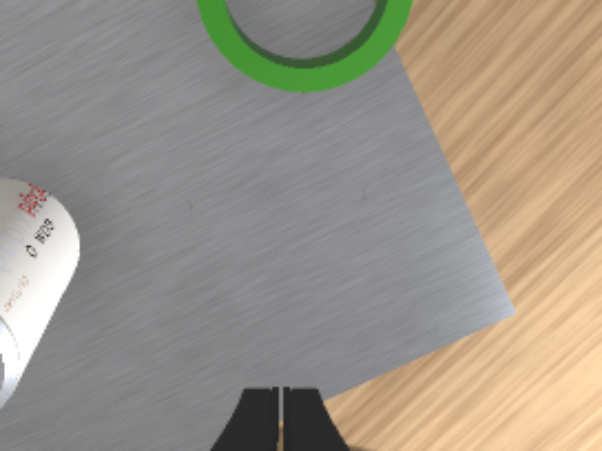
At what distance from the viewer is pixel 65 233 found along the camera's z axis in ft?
1.120

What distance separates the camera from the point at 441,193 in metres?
0.368

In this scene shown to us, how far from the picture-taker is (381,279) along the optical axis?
38.8 cm

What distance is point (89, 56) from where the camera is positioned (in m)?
0.325

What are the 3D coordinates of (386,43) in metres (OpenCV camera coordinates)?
(0.039, -0.084, 0.308)

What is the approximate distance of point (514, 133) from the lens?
357 mm

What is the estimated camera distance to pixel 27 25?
1.039 feet

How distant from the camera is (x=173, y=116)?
1.116 ft

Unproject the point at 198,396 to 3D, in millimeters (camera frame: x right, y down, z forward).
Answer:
(-62, 103, 414)

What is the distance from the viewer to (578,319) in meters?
0.409

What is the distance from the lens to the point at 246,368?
1.338 feet

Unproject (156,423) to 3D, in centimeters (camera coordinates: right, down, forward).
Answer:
(-8.9, 12.1, 42.1)
